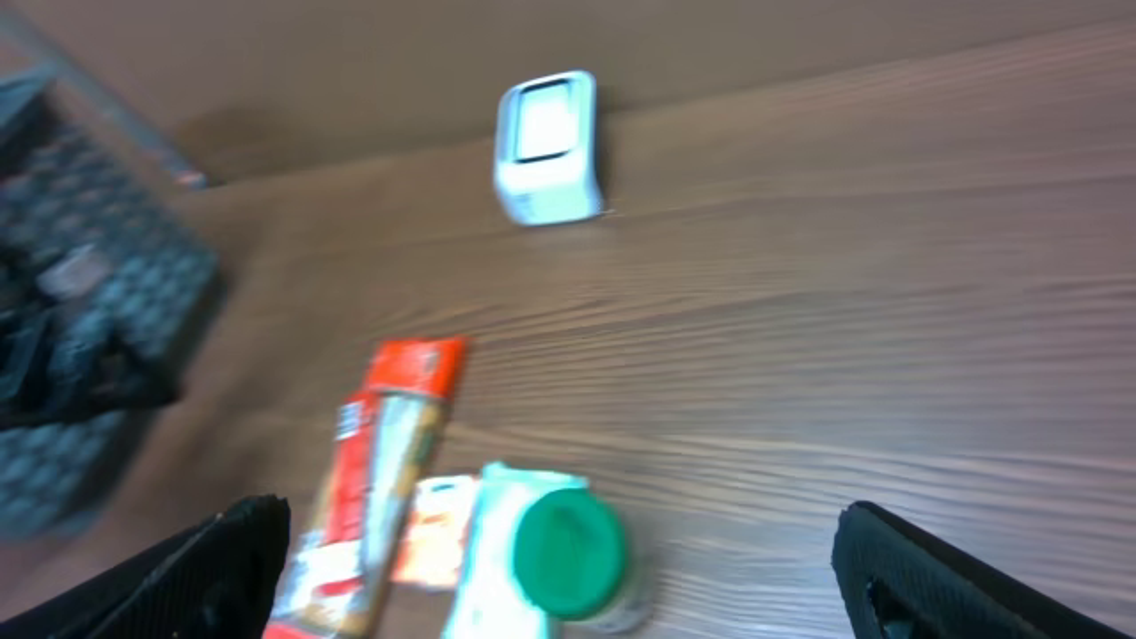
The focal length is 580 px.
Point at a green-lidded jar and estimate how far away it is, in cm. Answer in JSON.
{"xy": [581, 567], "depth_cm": 30.1}
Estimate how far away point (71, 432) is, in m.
0.562
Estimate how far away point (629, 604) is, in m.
0.331
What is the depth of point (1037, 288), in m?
0.370
